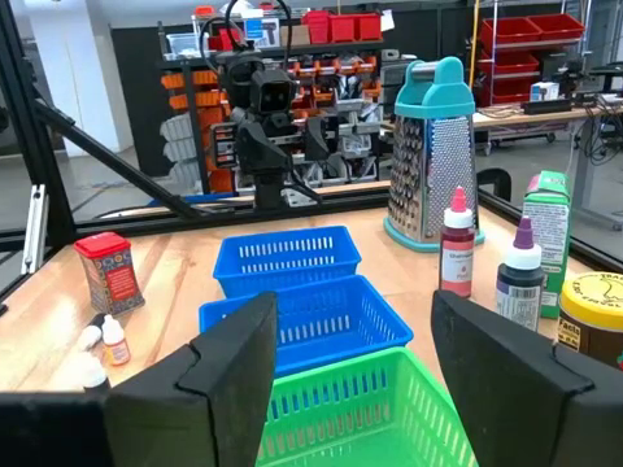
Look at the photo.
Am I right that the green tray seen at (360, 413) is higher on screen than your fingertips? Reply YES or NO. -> NO.
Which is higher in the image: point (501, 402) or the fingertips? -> In the image, the fingertips appear higher than point (501, 402).
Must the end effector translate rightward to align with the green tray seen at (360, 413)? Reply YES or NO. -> YES
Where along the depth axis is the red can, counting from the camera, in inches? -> The depth of the red can is 17.7 in.
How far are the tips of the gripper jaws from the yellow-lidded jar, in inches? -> The distance from the fingertips to the yellow-lidded jar is 7.8 in.
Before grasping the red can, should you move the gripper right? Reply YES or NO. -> NO
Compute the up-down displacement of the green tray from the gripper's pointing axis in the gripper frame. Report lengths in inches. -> In the gripper's own frame, the green tray's up/down displacement from the approach line is 6.2 in down.
